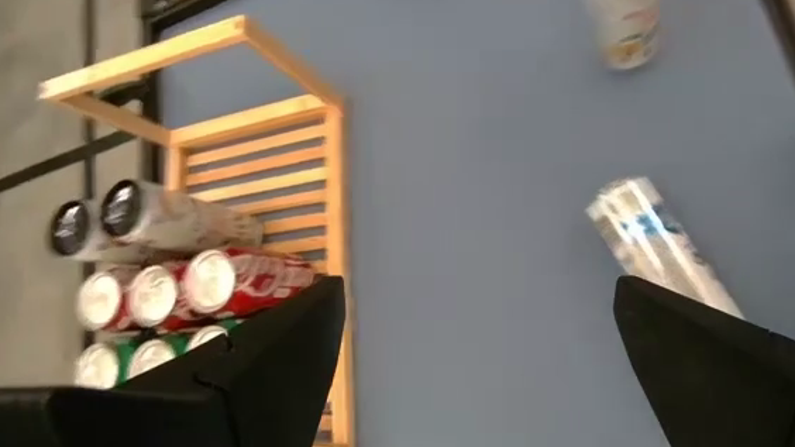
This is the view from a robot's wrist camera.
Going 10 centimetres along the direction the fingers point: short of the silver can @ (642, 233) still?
yes
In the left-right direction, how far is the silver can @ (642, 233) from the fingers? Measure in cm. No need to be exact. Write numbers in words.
right: fifteen centimetres
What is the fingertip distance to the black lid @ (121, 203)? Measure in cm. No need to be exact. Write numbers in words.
forty-two centimetres
